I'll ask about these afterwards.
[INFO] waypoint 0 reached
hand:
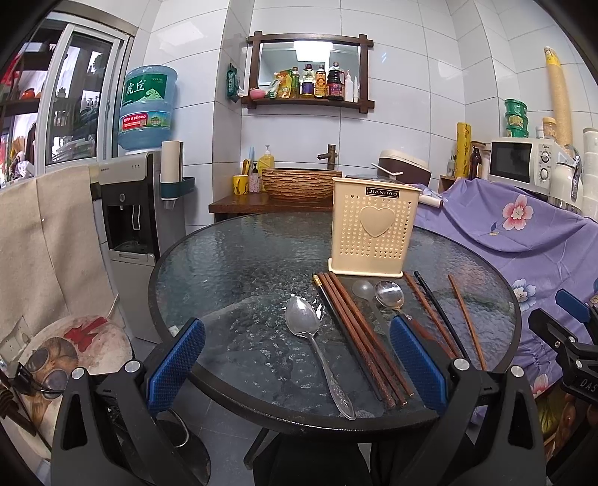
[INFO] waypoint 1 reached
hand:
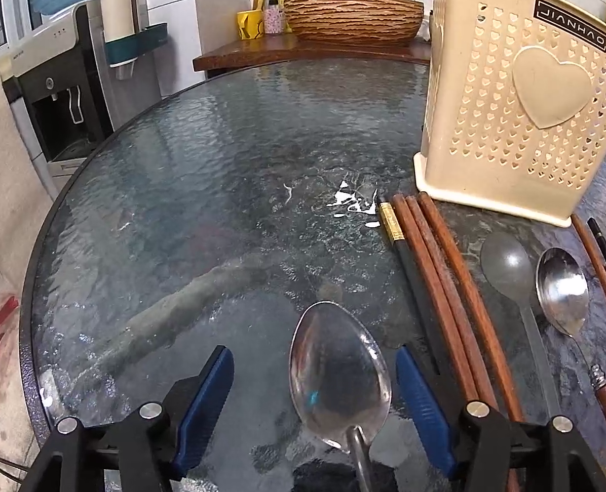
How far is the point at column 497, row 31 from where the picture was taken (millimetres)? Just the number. 107
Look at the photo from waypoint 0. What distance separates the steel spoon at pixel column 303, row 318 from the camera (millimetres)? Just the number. 245
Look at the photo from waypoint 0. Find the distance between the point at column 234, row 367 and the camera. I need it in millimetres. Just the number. 194
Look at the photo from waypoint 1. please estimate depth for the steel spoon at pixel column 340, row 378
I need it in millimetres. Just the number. 96
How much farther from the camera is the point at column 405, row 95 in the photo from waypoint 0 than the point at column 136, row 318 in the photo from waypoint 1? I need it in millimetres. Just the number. 932
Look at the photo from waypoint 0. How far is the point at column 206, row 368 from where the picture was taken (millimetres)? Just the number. 188
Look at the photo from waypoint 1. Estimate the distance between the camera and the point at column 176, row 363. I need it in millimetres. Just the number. 124
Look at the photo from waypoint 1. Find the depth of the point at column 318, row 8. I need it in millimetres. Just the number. 579
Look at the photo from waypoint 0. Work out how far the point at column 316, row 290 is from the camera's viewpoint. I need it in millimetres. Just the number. 335
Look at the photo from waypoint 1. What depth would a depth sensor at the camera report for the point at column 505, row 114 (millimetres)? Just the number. 141
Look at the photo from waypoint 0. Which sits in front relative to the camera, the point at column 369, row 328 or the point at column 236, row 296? point at column 369, row 328
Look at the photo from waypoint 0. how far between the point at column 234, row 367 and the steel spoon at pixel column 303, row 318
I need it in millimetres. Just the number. 92
